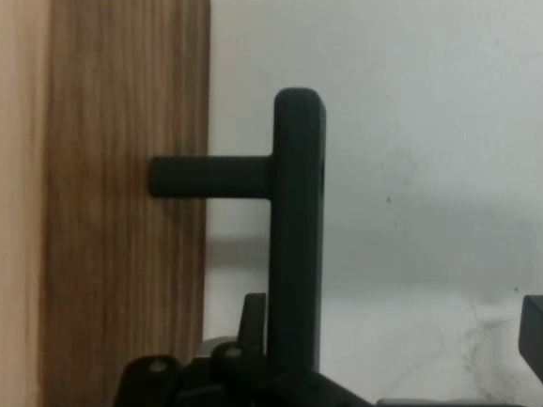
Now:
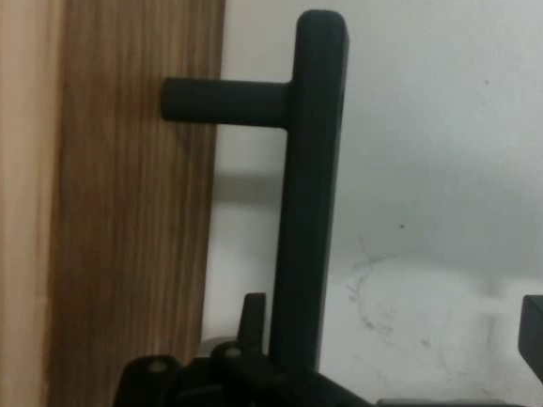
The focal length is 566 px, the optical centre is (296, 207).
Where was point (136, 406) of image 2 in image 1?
on the gripper
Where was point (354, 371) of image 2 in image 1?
out of view
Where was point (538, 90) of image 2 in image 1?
out of view
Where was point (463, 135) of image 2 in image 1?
out of view
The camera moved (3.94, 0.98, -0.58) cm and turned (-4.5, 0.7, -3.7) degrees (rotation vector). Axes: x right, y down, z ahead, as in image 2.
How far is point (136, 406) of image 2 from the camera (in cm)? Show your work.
Same point in image 1: it moves with the camera, so can't triangulate
Depth by eye ≈ 10.6 cm
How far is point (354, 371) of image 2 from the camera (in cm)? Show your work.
Same point in image 1: out of view, so can't triangulate
Depth by eye ≈ 24.0 cm
